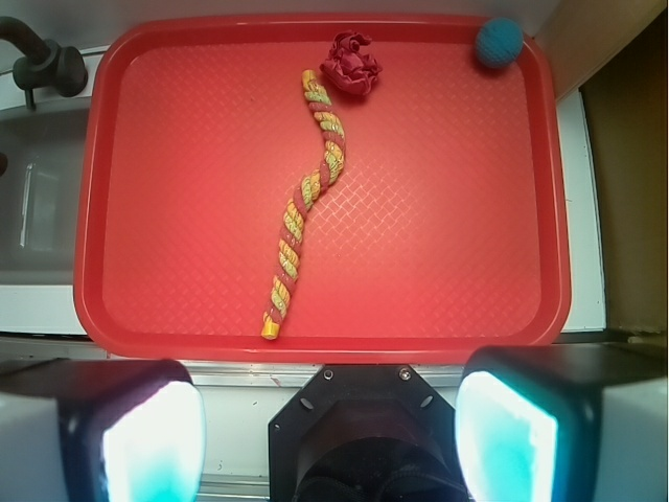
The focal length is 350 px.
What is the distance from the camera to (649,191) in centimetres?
23.1

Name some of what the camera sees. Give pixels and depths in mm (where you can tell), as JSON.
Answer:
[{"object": "tabletop", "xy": [586, 209], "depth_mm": 285}, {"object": "multicolored rope", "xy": [305, 200]}, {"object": "grey faucet", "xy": [42, 58], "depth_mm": 267}, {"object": "small blue knitted ball", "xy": [501, 42], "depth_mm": 272}, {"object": "red tray", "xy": [451, 240], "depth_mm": 282}]

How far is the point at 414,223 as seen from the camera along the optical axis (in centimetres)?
28.3

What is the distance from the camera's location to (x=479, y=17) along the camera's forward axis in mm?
288

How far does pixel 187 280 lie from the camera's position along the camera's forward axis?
0.924 ft

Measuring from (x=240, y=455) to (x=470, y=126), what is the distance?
1.096 feet

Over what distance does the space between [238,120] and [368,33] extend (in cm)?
13.8

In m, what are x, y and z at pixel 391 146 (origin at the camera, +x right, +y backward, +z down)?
(0.062, -0.289, -0.092)

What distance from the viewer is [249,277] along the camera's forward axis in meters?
0.281

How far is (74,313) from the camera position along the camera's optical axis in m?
0.283

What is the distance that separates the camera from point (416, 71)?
295 mm

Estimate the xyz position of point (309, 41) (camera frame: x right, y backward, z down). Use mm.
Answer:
(-7, -299, -191)

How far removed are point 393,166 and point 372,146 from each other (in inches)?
0.96

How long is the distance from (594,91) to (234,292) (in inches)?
14.14

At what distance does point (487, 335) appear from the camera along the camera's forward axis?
0.274m
